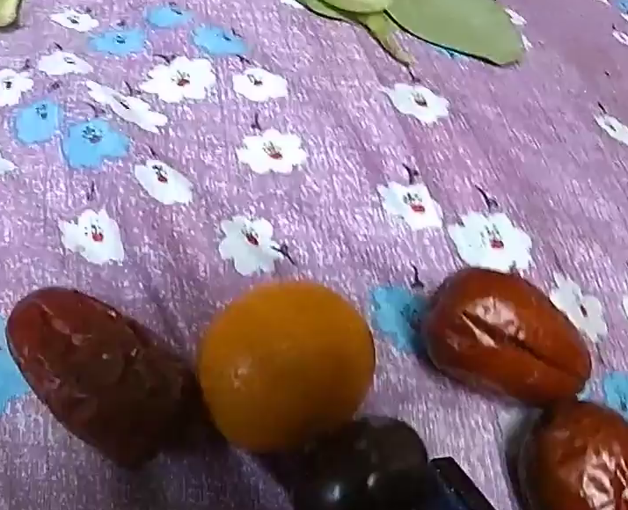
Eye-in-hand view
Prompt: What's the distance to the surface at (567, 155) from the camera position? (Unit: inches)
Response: Somewhere near 8.0 in.

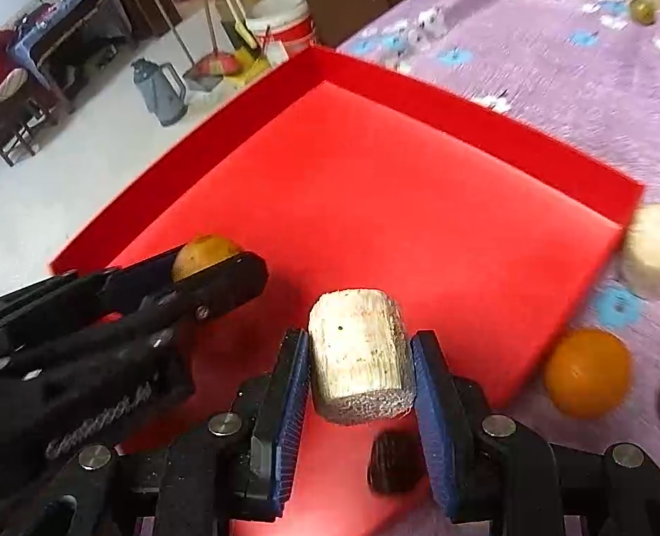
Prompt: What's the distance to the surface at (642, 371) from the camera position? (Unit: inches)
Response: Somewhere near 5.5 in.

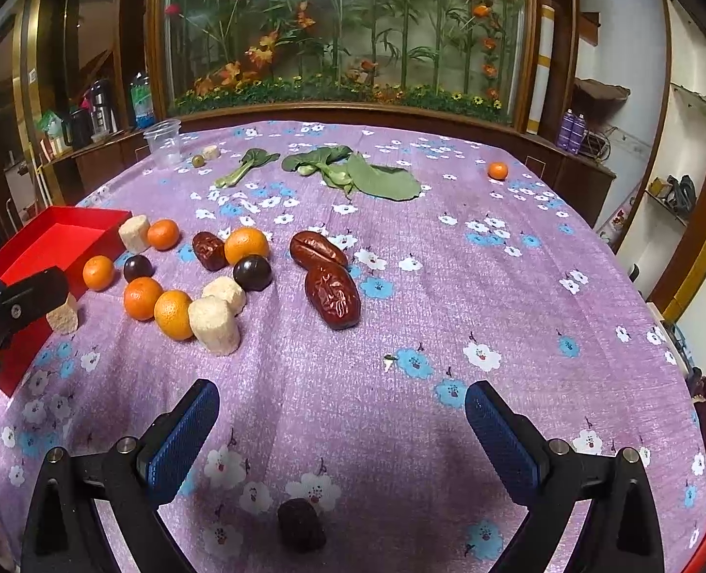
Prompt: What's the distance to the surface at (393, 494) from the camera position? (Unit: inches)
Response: Somewhere near 4.6 in.

